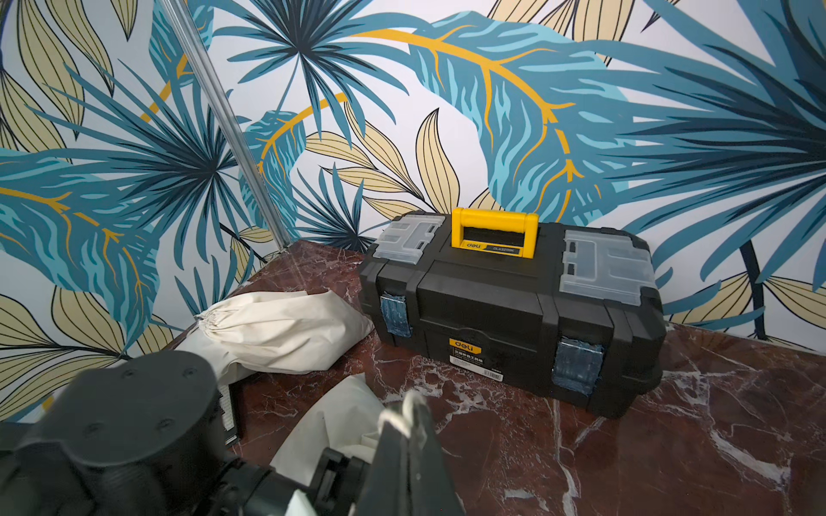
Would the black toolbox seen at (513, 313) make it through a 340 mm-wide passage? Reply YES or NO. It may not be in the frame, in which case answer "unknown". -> YES
